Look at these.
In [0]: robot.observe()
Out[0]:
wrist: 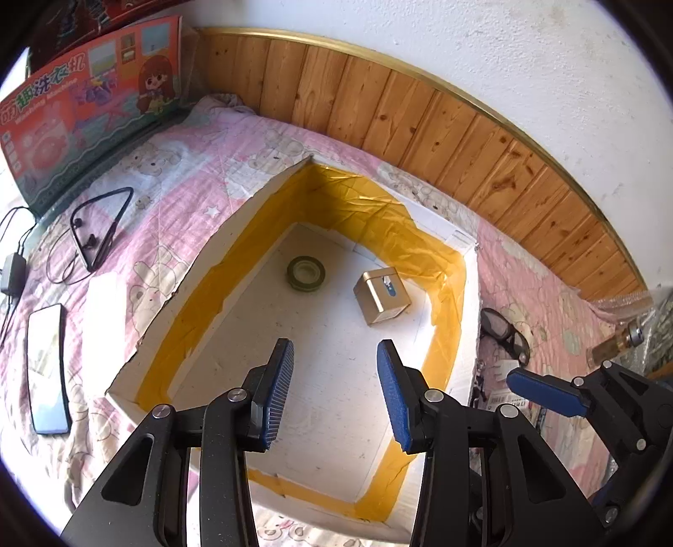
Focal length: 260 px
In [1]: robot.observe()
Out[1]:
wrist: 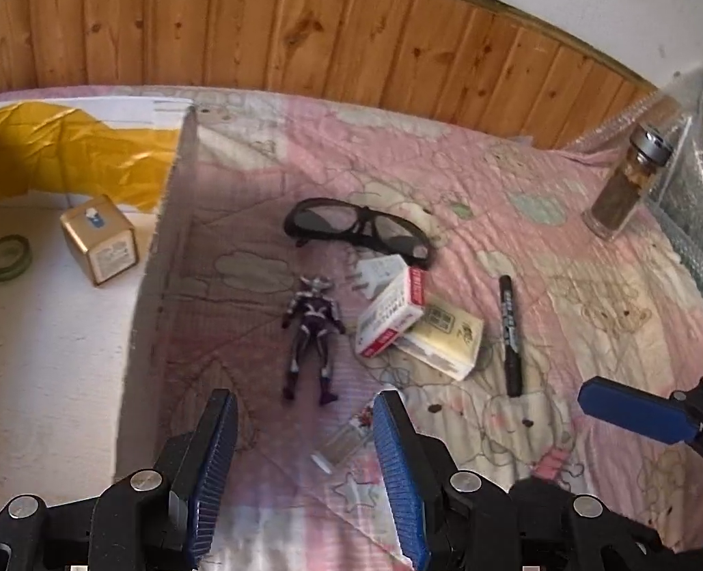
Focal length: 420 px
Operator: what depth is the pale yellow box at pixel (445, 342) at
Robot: 12.4 inches.
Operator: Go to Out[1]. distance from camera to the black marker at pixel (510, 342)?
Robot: 14.0 inches.
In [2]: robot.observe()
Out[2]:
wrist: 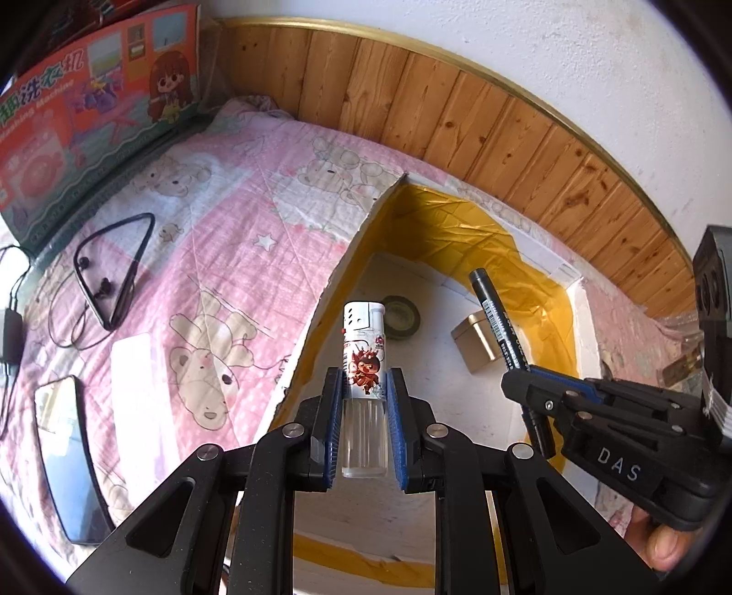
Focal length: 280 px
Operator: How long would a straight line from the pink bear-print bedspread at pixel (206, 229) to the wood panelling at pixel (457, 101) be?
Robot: 17.3 inches.
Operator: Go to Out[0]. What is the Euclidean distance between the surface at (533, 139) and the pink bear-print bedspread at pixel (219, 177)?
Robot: 23.6 inches.
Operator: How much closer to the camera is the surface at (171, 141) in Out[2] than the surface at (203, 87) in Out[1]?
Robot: 6.1 inches.
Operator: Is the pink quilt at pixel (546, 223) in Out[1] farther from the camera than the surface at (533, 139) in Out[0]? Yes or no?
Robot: Yes.
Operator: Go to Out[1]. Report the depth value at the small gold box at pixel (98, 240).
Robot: 10.4 inches.
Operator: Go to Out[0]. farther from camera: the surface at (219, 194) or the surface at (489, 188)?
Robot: The surface at (489, 188).
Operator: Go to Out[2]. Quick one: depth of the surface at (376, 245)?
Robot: 12.0 inches.
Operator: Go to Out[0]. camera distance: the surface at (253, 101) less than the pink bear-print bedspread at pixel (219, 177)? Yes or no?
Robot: No.
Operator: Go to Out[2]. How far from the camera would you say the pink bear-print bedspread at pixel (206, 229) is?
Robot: 11.5 inches.
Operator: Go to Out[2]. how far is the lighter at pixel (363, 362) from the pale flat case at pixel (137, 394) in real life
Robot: 8.6 inches.
